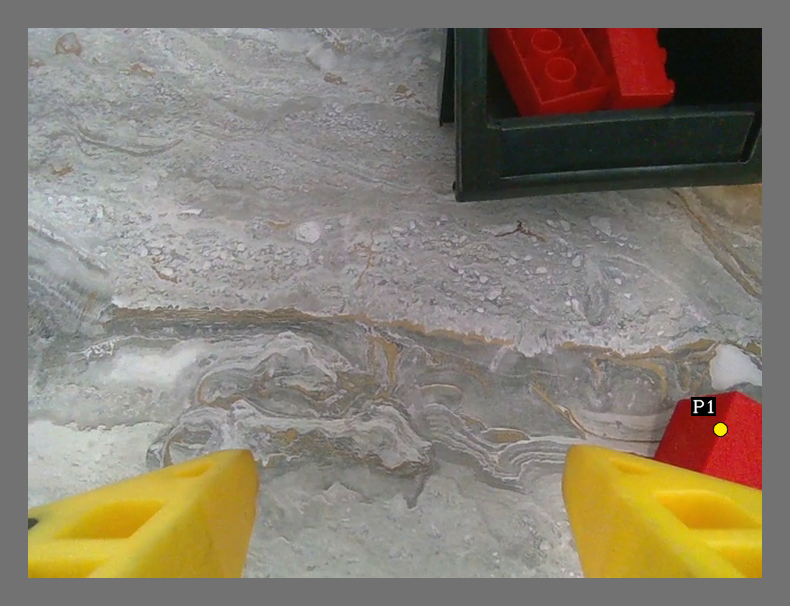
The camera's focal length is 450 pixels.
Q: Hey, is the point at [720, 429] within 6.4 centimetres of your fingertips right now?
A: no
